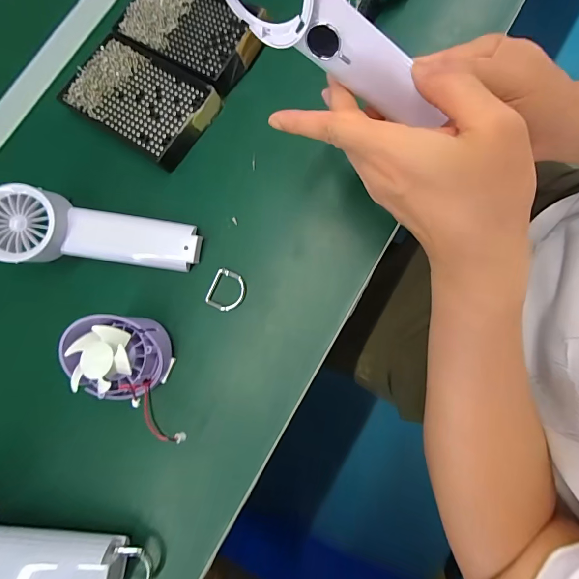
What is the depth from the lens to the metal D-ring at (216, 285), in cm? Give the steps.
Opposite edges: (237, 272), (218, 311)
True size parallel to the image plane ≈ 3.7 cm
Size in pixels = sqrt((237 - 218)^2 + (311 - 272)^2) = 43 px
Focal length ≈ 350 px
Distance from the camera = focal length * true size / size in pixels = 350 * 3.7 / 43 = 30.1 cm
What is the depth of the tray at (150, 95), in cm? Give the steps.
Opposite edges: (85, 61), (201, 135)
True size parallel to the image plane ≈ 13.3 cm
Size in pixels = sqrt((201 - 85)^2 + (135 - 61)^2) = 138 px
Distance from the camera = focal length * true size / size in pixels = 350 * 13.3 / 138 = 33.7 cm
